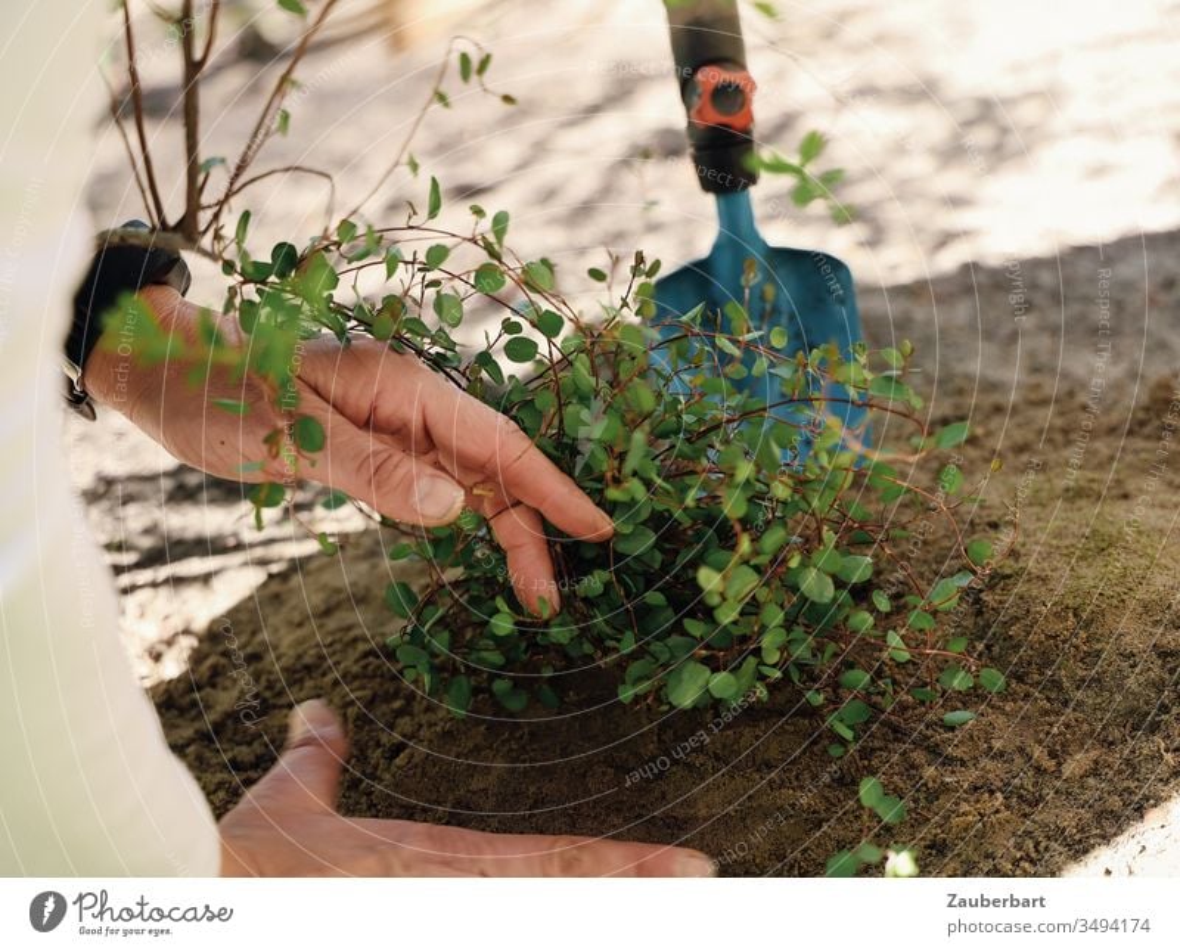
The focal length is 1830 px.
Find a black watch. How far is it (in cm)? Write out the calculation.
Pixel: (106, 294)
Edge pixels: (65, 397), (151, 230)
Span in pixels = sqrt((151 - 65)^2 + (397 - 230)^2) = 188 px
Actual span: about 6.0 cm
Distance = focal length * actual span / span in pixels = 1830 * 6.0 / 188 = 58.4 cm
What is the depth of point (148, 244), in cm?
59.1
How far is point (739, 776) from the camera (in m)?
0.57
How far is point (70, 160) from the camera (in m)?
0.60
